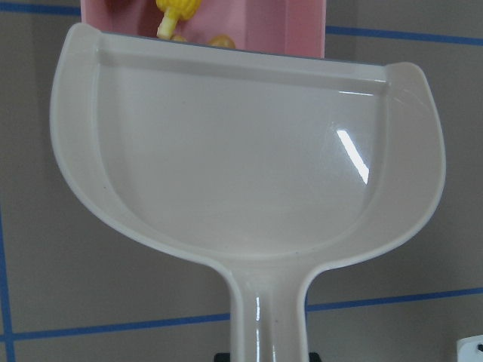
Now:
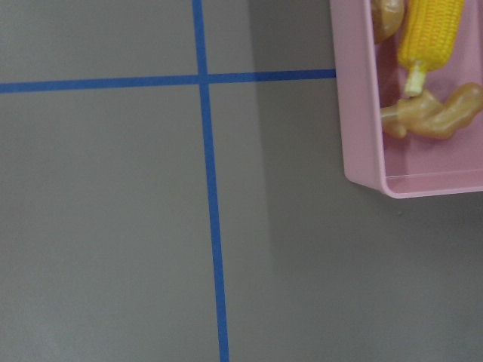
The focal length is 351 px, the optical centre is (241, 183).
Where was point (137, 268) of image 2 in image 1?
out of view
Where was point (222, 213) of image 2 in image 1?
out of view
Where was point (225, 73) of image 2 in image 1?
out of view
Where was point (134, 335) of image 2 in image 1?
out of view
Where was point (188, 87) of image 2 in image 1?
out of view
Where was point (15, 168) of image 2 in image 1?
out of view
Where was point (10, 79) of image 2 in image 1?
out of view
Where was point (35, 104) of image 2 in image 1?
out of view
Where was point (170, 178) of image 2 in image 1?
out of view
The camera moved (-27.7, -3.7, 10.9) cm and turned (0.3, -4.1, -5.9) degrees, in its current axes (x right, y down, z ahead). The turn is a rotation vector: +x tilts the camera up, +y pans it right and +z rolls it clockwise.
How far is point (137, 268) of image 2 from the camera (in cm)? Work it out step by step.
In image 1: out of view, so can't triangulate
Estimated depth ≈ 34.9 cm
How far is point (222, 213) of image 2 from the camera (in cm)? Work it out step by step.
In image 1: out of view, so can't triangulate
Estimated depth ≈ 35.6 cm
